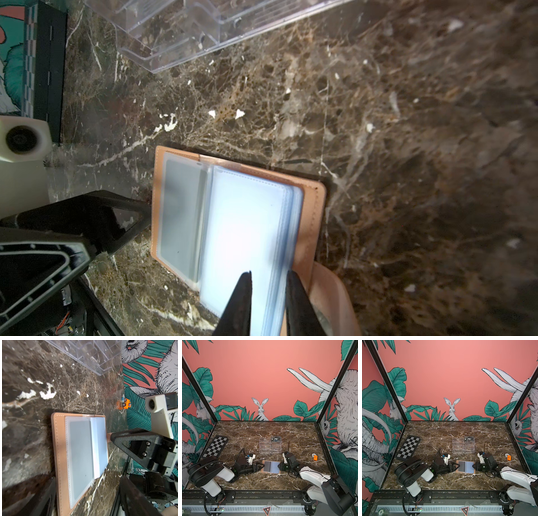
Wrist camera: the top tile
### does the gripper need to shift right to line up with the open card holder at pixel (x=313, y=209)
yes

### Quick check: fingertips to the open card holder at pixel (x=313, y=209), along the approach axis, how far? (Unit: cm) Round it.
~2 cm

